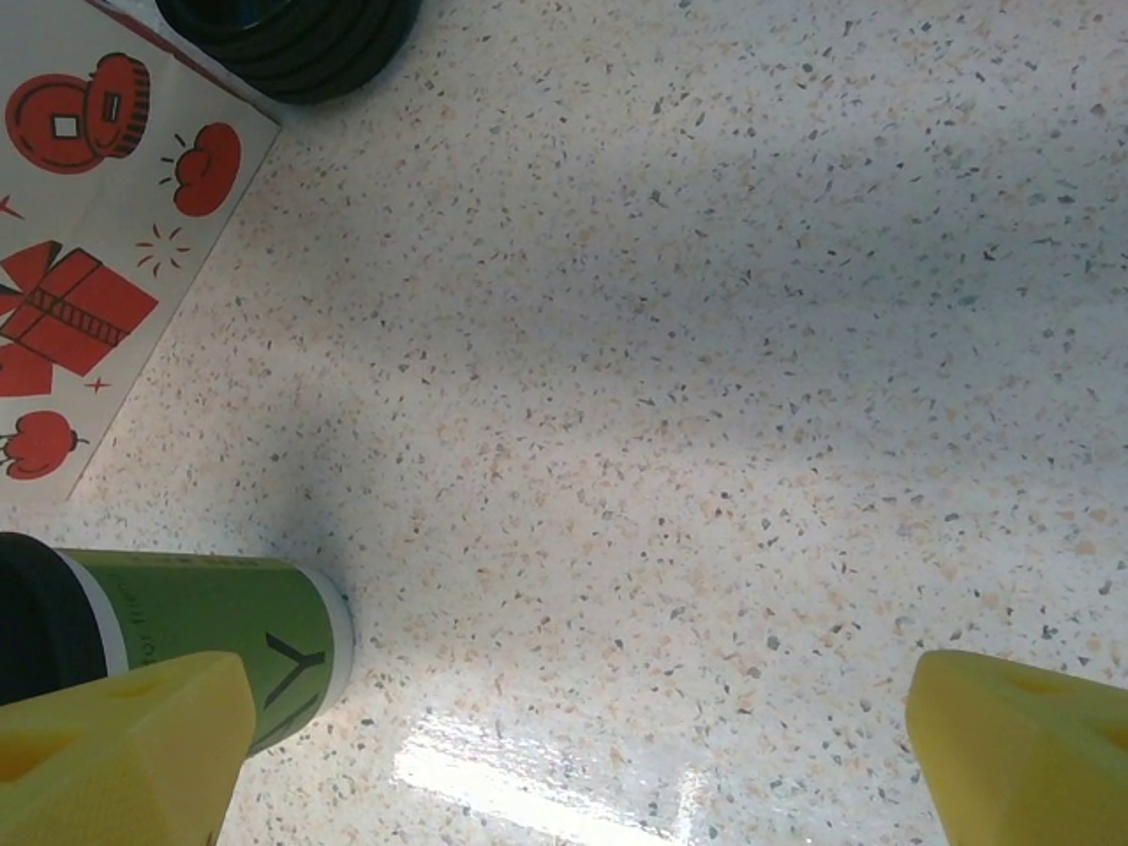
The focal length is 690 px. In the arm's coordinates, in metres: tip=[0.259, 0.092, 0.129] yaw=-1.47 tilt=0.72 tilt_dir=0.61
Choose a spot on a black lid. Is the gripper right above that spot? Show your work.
Black lid: at (53, 653)
Where the gripper would land: (735, 606)
Gap right in the image ≈ -0.132 m
Gap up in the image ≈ -0.005 m
Image right, in the arm's axes = (cos(yaw), sin(yaw)) = (cos(-1.47), sin(-1.47)) = (0.101, -0.995)
Image up, in the arm's axes = (-sin(yaw), cos(yaw)) = (0.995, 0.101)
Move = gap right × image right + gap up × image up = -0.132 × (0.101, -0.995) + (-0.005) × (0.995, 0.101) = (-0.018, 0.131) m
New position = tip + move = (0.259, 0.092) + (-0.018, 0.131) = (0.241, 0.223) m
Length of the move = √((-0.018)² + 0.131²) = 0.132 m
Lined up (within 0.02 m)? 0.132 ≥ 0.02, so no
